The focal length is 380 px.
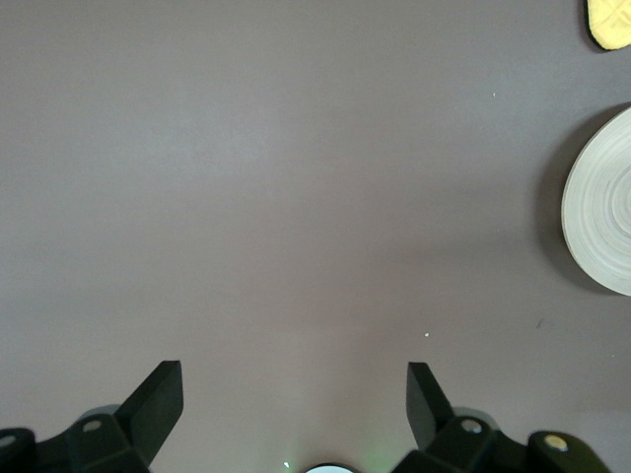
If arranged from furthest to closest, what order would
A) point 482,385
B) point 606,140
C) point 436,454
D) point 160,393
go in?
1. point 482,385
2. point 606,140
3. point 160,393
4. point 436,454

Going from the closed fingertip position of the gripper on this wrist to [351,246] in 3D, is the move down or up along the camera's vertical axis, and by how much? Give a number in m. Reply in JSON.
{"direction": "up", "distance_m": 0.052}

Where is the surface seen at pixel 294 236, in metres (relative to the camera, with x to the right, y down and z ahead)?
(-0.039, -0.008, 0.621)

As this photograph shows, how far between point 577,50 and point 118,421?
0.70m

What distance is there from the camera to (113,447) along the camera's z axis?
9.7 cm

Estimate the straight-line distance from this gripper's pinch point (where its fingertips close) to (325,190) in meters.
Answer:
0.46

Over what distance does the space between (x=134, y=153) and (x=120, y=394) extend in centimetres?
43.9

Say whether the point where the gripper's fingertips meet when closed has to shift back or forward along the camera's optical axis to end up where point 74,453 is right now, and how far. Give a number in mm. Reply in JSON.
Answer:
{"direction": "back", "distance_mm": 69}

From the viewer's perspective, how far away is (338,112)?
578 mm

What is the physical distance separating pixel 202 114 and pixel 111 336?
1.378 feet

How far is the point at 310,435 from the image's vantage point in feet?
2.29

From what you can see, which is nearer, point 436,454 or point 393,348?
point 436,454

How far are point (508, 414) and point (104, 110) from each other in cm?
84.9

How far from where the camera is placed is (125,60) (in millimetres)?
578

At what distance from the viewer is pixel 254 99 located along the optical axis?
1.902 ft

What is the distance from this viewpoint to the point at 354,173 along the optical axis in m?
0.60

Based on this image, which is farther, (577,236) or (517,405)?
(517,405)

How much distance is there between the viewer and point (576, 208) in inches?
22.27

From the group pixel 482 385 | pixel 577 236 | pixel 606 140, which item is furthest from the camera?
pixel 482 385

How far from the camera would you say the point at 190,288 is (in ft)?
2.13

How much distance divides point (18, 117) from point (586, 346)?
3.293 feet

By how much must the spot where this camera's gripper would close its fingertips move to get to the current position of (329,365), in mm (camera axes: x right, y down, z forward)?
(30, 155, 503)

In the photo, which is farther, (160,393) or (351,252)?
(351,252)

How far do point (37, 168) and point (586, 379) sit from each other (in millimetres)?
987

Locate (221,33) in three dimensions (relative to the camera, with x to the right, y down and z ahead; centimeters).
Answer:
(-14.5, -30.8, 56.4)

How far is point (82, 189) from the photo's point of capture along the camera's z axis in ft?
2.04

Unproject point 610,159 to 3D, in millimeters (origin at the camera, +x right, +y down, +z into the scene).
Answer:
(425, -119, 550)
